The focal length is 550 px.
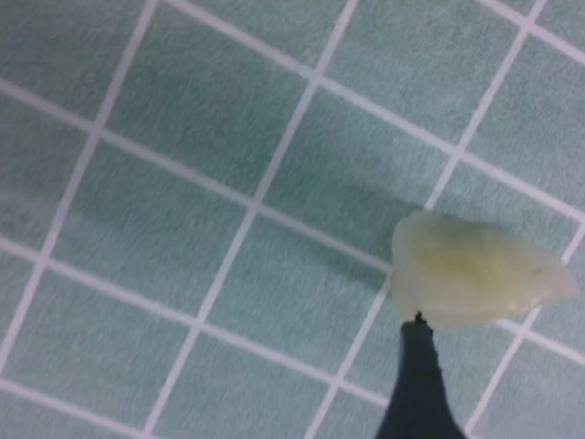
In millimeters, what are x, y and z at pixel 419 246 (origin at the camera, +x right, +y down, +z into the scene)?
(35, 7, 151)

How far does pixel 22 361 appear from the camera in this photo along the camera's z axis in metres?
0.17

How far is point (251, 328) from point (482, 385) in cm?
7.9

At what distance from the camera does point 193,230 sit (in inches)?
6.48

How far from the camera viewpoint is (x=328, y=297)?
0.562ft

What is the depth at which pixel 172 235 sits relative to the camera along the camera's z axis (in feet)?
0.54

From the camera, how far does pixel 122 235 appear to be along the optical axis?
6.45 inches

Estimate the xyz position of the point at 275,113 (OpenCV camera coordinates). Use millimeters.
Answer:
(-5, -30, 160)

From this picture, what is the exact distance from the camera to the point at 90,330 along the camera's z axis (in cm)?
16.9

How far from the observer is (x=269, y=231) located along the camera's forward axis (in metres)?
0.17

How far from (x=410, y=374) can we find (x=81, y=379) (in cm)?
11.8

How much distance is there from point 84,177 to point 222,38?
0.06 m

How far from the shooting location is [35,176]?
15.9cm

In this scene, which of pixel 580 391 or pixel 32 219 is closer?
pixel 32 219

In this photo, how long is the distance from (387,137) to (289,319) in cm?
6.3

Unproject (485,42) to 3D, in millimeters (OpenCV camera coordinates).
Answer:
(56, -51, 159)

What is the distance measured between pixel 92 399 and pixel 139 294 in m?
0.04

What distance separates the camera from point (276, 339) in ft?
0.57

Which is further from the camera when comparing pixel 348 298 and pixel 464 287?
pixel 348 298

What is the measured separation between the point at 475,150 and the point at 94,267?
0.388 ft
